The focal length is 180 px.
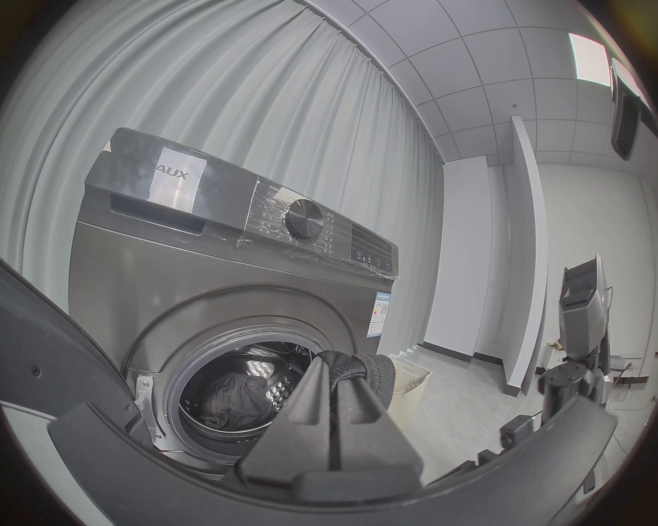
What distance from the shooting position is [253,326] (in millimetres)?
248

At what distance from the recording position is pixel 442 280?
7.142ft

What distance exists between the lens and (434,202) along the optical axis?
2080mm

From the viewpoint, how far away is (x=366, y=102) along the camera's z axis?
120.8 centimetres

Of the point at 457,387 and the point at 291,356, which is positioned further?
the point at 457,387

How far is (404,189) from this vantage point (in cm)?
152.8

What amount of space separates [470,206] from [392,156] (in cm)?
163.2

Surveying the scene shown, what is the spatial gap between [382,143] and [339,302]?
1.54 meters

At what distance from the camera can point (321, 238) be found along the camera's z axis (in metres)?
0.29

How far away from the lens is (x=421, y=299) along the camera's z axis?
190.5cm

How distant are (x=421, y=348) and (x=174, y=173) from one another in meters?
2.72

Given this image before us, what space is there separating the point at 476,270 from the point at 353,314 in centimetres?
242.7

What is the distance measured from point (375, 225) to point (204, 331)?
1220 mm

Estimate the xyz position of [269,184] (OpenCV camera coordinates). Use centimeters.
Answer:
(-8.8, -11.4, 24.0)

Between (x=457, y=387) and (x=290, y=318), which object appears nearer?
(x=290, y=318)

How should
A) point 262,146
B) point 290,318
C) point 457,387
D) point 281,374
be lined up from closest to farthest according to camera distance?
point 290,318 → point 281,374 → point 262,146 → point 457,387

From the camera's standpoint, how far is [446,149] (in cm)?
229.8

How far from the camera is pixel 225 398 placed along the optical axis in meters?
0.36

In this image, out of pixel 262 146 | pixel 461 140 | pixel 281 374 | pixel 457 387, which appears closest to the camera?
pixel 281 374

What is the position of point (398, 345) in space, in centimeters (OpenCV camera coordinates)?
(72.1, 87.4, 168.0)

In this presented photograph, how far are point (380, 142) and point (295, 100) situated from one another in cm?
80.1

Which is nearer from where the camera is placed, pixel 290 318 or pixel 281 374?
pixel 290 318

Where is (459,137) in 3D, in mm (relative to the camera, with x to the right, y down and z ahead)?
(1963, -1887, 1948)
